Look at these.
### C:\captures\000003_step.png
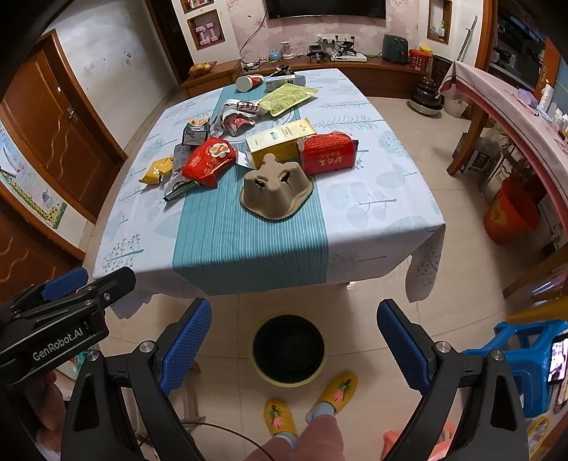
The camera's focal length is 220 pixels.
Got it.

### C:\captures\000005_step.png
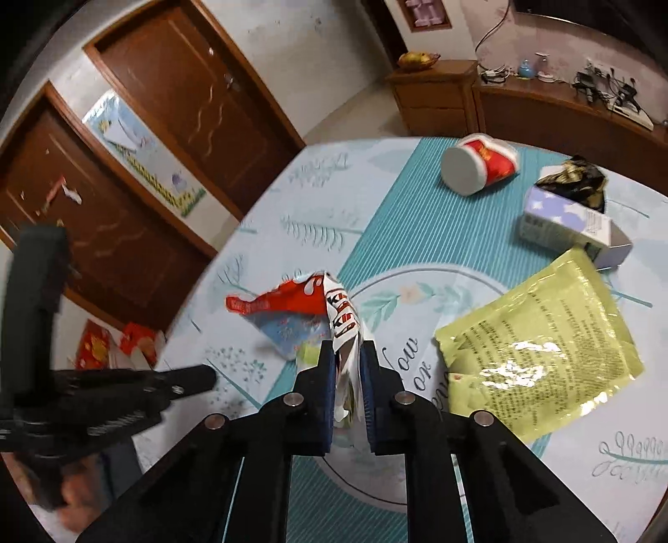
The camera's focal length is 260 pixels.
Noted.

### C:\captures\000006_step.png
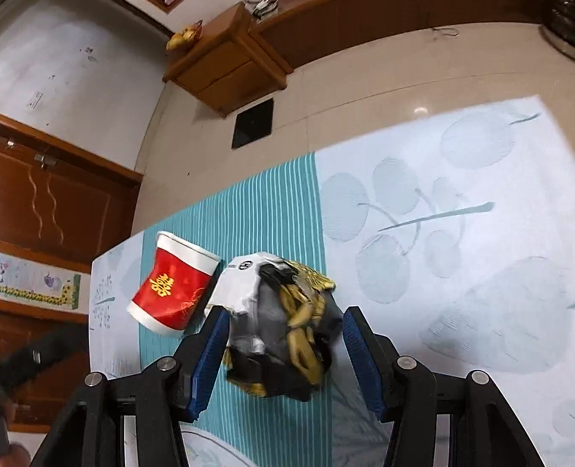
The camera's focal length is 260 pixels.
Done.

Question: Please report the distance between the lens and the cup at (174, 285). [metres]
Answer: 0.206 m or so.

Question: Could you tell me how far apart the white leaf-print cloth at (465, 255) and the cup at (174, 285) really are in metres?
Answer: Looks like 0.219 m.

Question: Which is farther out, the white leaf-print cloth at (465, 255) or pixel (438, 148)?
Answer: Looks like pixel (438, 148).

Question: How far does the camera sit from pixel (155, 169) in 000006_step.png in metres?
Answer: 1.861 m, roughly.

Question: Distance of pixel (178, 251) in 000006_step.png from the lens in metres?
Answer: Somewhere near 0.216 m.

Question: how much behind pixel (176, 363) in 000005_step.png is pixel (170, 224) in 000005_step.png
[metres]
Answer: 1.231 m.

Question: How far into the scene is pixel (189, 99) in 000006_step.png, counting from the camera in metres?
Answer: Pixel (189, 99) in 000006_step.png sits about 1.905 m away.

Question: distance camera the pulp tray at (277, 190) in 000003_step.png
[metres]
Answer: About 0.288 m.

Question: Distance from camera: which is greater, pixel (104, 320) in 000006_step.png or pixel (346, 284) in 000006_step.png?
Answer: Pixel (104, 320) in 000006_step.png is the farther one.

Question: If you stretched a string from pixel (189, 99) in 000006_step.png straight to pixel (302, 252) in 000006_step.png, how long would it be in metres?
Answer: It comes to 2.240 m.

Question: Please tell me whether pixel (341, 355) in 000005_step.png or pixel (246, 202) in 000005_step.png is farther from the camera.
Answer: The farther one is pixel (246, 202) in 000005_step.png.

